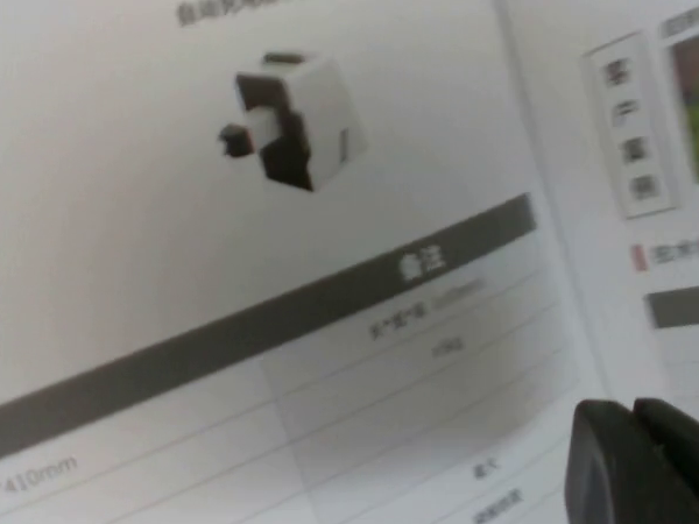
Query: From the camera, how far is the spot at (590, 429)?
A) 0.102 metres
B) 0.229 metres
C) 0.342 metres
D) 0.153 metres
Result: A
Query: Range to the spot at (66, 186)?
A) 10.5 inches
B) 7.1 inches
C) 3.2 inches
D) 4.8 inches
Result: D
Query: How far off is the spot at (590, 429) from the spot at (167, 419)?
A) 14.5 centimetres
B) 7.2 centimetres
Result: B
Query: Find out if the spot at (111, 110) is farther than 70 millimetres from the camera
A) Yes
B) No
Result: A
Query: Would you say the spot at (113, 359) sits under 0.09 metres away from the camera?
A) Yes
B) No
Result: B
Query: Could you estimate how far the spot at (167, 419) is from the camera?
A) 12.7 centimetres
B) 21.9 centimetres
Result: A
